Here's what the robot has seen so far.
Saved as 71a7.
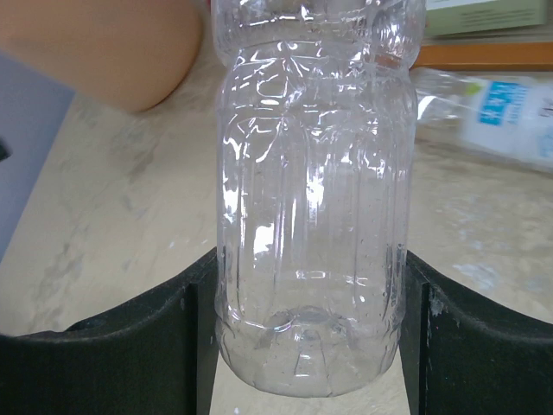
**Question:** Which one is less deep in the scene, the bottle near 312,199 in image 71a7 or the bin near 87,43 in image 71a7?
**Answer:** The bottle

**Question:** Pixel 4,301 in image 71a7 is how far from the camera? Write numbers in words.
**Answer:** Sixty-six centimetres

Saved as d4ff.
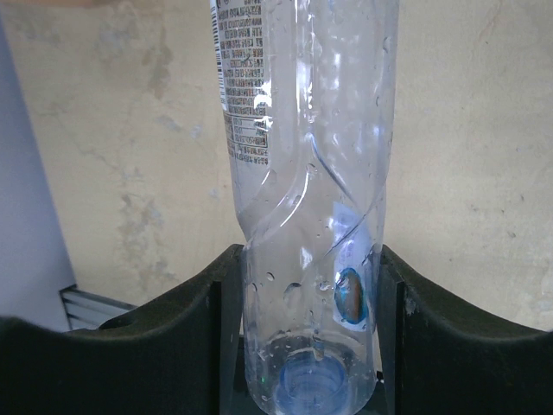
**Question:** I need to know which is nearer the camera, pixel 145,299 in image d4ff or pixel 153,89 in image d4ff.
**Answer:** Pixel 153,89 in image d4ff

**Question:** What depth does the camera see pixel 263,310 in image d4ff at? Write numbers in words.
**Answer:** Thirteen centimetres

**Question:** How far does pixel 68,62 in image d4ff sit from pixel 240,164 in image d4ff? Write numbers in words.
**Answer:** Forty-eight centimetres

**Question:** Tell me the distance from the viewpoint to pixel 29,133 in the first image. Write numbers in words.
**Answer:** Seventy-three centimetres

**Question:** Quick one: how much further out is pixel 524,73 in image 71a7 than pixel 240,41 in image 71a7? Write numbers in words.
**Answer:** Eighteen centimetres

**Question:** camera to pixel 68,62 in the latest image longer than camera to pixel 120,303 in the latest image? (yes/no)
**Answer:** No

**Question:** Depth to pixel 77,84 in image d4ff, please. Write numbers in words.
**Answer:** Fifty centimetres

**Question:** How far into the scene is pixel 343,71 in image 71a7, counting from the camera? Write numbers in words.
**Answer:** Ten centimetres

